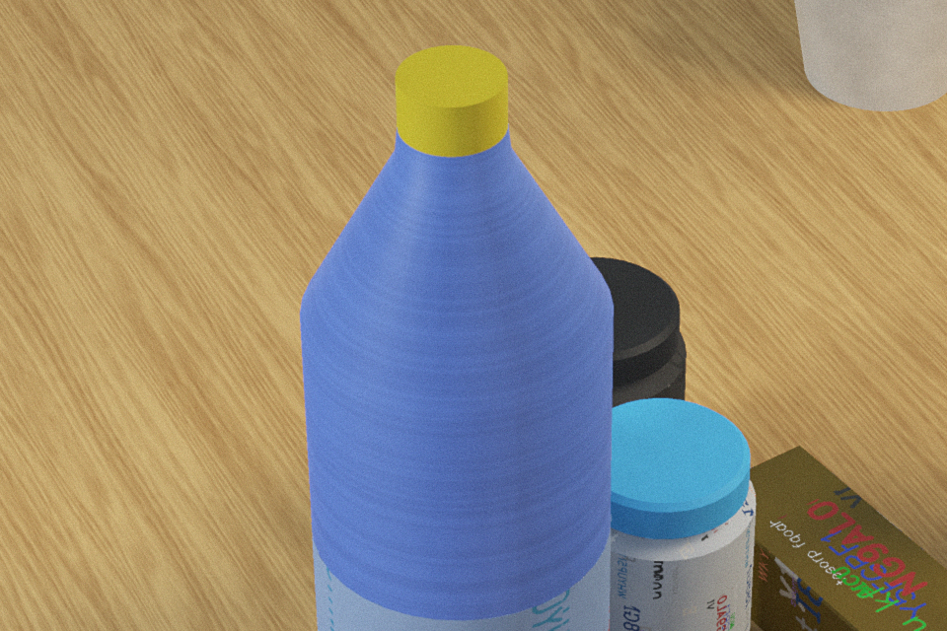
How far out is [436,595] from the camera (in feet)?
3.118

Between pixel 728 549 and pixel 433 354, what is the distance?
7.28 inches

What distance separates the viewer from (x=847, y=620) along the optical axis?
1125 millimetres

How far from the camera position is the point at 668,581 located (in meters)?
1.052

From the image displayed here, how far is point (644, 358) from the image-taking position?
3.696ft

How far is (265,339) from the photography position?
131.2 cm

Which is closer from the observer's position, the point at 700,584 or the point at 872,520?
the point at 700,584

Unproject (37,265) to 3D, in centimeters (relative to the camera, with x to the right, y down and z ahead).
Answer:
(-17.5, -2.0, 135.3)

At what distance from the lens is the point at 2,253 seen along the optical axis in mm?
1359

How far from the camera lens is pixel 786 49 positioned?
147.0 centimetres

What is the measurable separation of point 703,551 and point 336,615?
0.432 feet

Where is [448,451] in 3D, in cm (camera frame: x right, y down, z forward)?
(-0.7, 3.7, 91.8)

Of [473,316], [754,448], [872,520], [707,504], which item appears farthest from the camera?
[754,448]

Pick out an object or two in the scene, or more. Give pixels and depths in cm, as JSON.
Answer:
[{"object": "jar", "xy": [680, 520], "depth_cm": 104.1}]

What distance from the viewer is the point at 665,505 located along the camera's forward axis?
1.038 m

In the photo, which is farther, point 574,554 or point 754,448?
point 754,448

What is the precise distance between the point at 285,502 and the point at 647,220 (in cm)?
22.3
